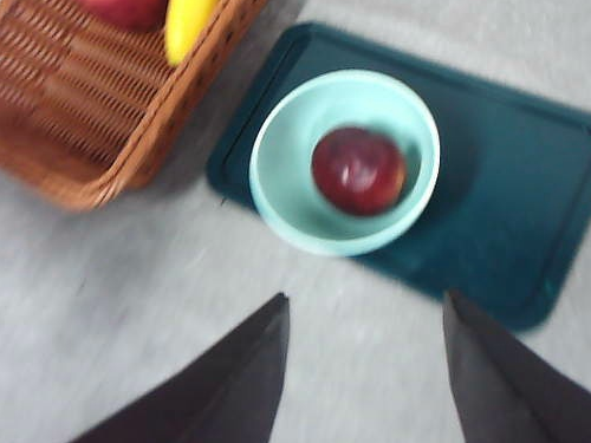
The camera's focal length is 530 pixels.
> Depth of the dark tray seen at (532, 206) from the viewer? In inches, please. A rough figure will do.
14 in
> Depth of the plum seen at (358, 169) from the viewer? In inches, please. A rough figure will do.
13 in
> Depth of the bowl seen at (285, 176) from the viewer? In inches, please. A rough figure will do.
14 in
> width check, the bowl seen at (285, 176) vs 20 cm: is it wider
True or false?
False
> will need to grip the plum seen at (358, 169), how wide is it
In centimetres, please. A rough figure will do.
6 cm
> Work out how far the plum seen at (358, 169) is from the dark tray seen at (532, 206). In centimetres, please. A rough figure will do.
12 cm
